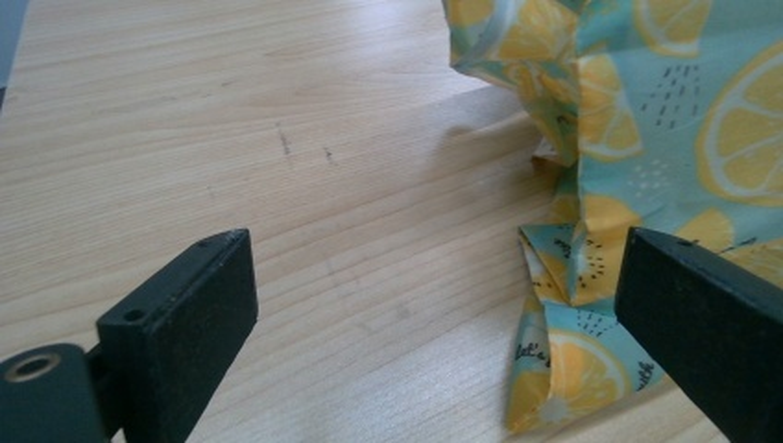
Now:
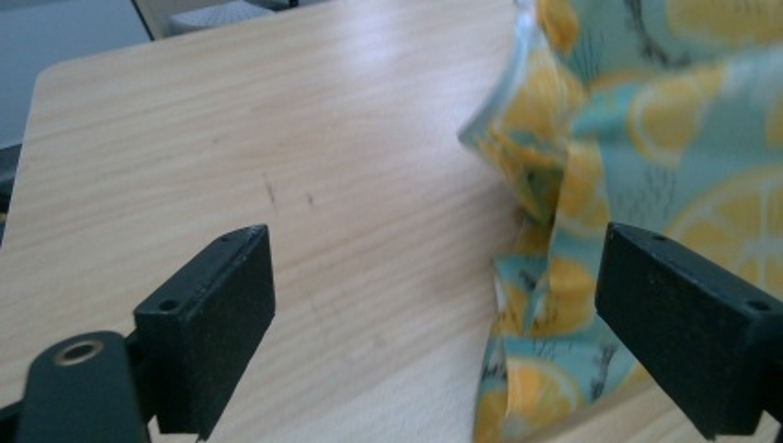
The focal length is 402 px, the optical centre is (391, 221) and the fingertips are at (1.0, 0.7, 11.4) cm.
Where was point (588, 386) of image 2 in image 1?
[636, 368]
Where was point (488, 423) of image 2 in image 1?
[525, 406]
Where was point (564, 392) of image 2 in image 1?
[610, 374]
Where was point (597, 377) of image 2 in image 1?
[648, 361]
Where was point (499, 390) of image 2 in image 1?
[536, 370]
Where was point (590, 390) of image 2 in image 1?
[638, 372]
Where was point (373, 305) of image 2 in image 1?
[397, 271]
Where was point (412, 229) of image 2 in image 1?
[440, 191]
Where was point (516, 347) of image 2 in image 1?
[558, 320]
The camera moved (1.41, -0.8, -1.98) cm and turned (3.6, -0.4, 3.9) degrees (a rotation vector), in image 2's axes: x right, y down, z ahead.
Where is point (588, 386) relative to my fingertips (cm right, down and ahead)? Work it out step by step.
In image 1: (636, 368)
Lens distortion: small
With the camera's turn undone = (636, 368) rotated by (-3.6, 0.4, -3.9) degrees = (656, 380)
Disparity in x = 656 - 588 = 68 px
Pixels from centre = 656 - 391 = 265 px
Depth = (focal length * move right - pixels from centre * move ahead) / disparity = (402 * 1.41 - 265 * (-1.98)) / 68 = (566.82 - (-524.7)) / 68 = 1091.52 / 68 = 16.1 cm
Right of the camera = (x - centre x) * depth / focal length = (588 - 391) * 16.1 / 402 = 7.9 cm
Down from the camera = (y - centre y) * depth / focal length = (386 - 221) * 16.1 / 402 = 6.6 cm
Offset = (right, down, depth) - fingertips = (7.9, 6.6, 16.1) - (1.0, 0.7, 11.4) = (6.9, 5.9, 4.7) cm
Between the fingers? no
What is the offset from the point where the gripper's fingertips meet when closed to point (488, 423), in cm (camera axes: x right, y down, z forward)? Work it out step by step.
In image 1: (525, 406)
Lens distortion: small
With the camera's turn undone = (525, 406) rotated by (-3.6, 0.4, -3.9) degrees = (546, 428)
Disparity in x = 546 - 488 = 58 px
Pixels from centre = 546 - 391 = 155 px
Depth = (focal length * move right - pixels from centre * move ahead) / disparity = (402 * 1.41 - 155 * (-1.98)) / 58 = (566.82 - (-306.9)) / 58 = 873.72 / 58 = 15.1 cm
Right of the camera = (x - centre x) * depth / focal length = (488 - 391) * 15.1 / 402 = 3.6 cm
Down from the camera = (y - centre y) * depth / focal length = (423 - 221) * 15.1 / 402 = 7.6 cm
Offset = (right, down, depth) - fingertips = (3.6, 7.6, 15.1) - (1.0, 0.7, 11.4) = (2.6, 6.9, 3.7) cm
Between the fingers? no
